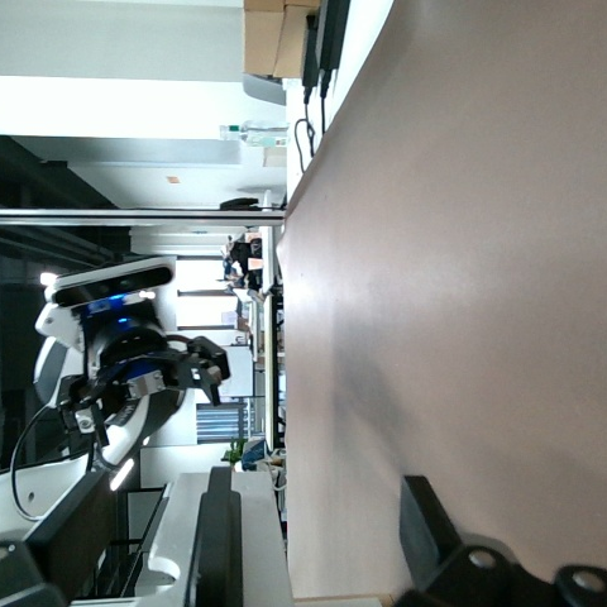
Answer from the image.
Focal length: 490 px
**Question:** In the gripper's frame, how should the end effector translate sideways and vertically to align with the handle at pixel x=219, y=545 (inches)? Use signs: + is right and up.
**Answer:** [-0.7, -1.6]

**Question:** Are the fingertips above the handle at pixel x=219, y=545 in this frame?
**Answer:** yes

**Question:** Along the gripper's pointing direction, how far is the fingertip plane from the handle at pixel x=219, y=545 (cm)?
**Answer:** 2.8

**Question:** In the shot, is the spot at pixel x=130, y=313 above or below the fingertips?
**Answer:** above

